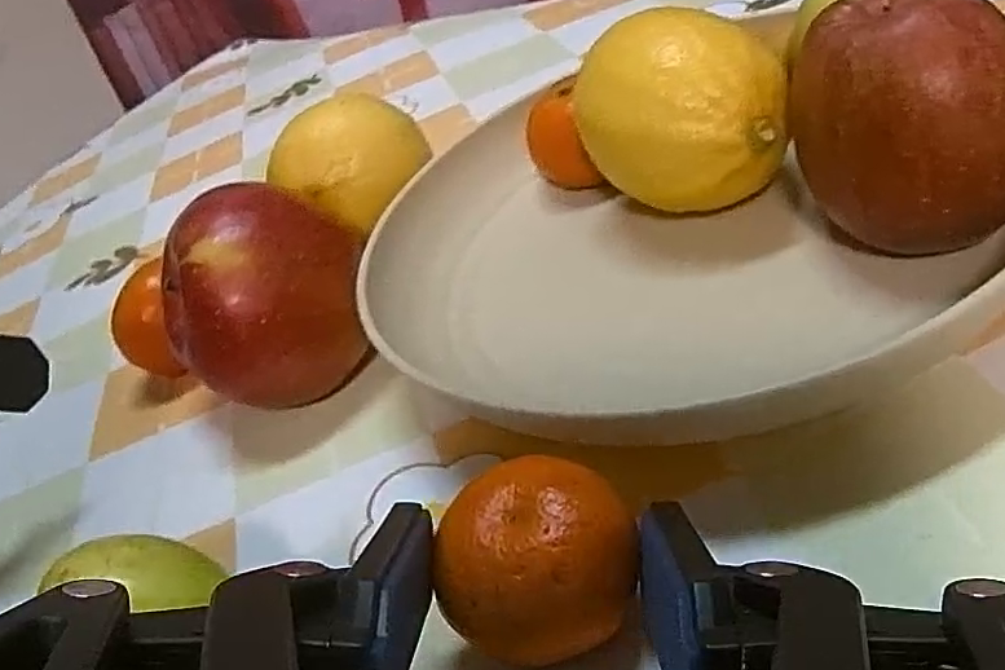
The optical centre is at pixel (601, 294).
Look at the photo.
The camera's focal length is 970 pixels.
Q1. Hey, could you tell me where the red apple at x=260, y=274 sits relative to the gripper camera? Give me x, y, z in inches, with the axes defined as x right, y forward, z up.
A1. (-2.8, 9.5, 0.3)

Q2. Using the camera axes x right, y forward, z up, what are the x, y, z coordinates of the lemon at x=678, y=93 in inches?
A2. (1.4, 9.1, 2.0)

